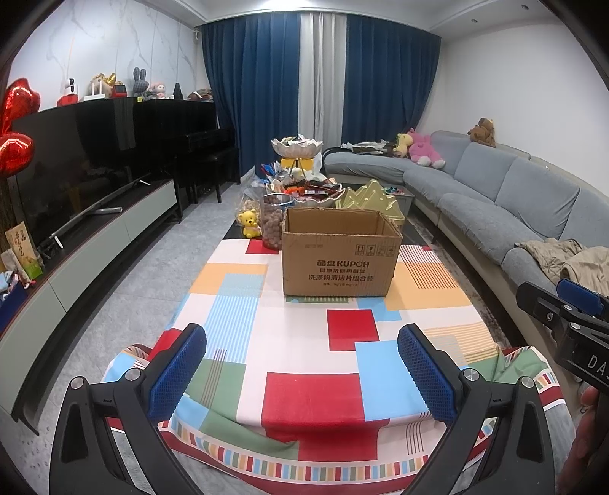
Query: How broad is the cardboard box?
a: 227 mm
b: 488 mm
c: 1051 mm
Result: a
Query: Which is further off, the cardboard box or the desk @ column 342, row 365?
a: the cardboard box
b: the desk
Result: a
